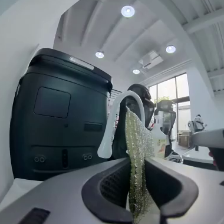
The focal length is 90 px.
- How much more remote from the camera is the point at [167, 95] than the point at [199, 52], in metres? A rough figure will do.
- The point at [167, 95] is 3.8 meters farther back.
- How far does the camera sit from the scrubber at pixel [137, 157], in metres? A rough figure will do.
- Approximately 0.1 meters.
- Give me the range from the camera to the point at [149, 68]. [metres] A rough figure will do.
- Looks like 5.4 meters.
